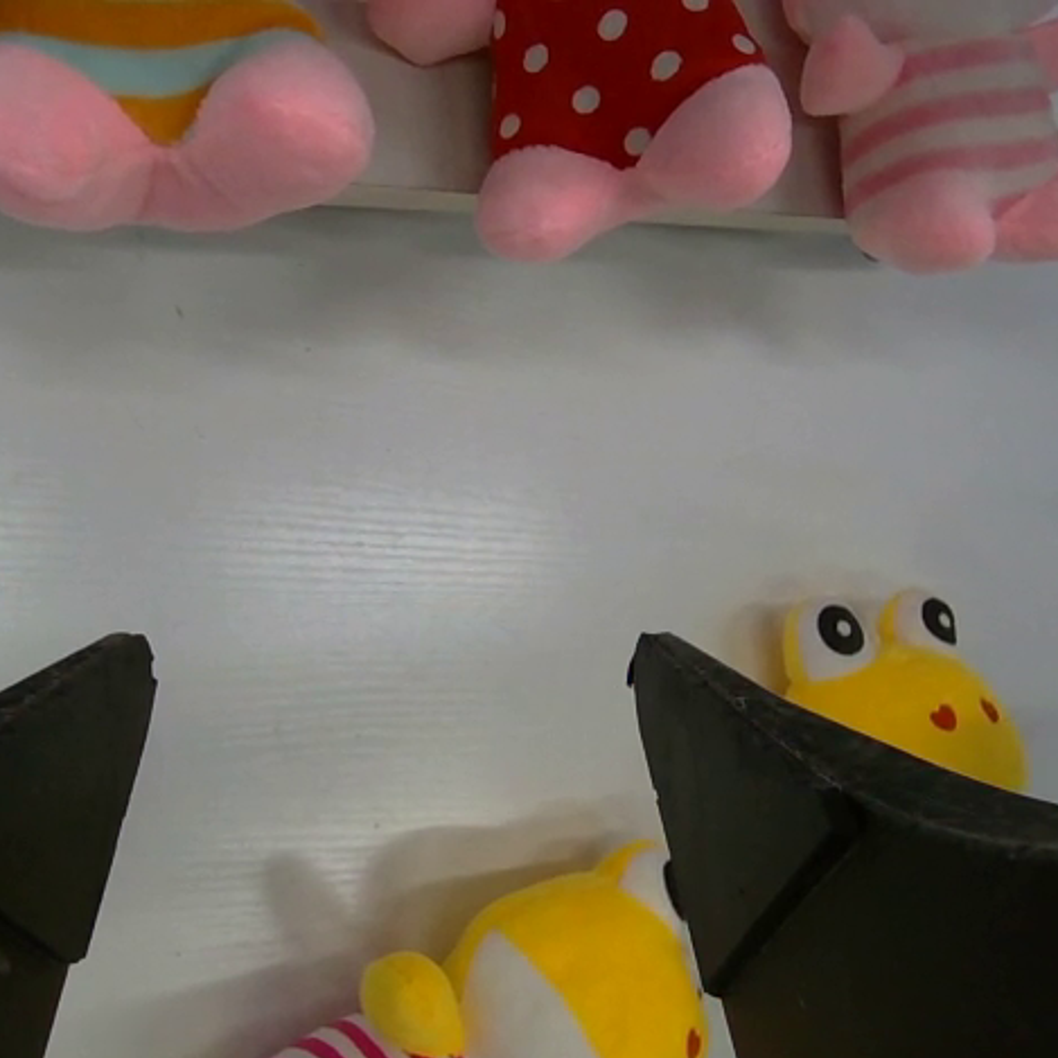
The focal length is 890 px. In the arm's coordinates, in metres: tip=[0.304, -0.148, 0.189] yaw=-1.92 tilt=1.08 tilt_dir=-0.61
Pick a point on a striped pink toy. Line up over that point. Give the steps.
Striped pink toy: pixel (957, 170)
Going straight down, the gripper lands at: (188, 661)
Gap right in the picture: about 0.252 m
Gap up in the picture: about 0.181 m
Picture right, in the arm's axes = (cos(yaw), sin(yaw)) = (cos(-1.92), sin(-1.92)) = (-0.342, -0.940)
Picture up, in the arm's axes = (-sin(yaw), cos(yaw)) = (0.940, -0.342)
Move = gap right * picture right + gap up * picture up = 0.252 * (-0.342, -0.940) + 0.181 * (0.940, -0.342) = (0.084, -0.299) m
Target = tip + move = (0.304, -0.148) + (0.084, -0.299) = (0.388, -0.447) m
Length of the move = sqrt(0.084^2 + (-0.299)^2) = 0.311 m
Lined up to begin with (within 0.02 m)? 0.311 >= 0.02, so no
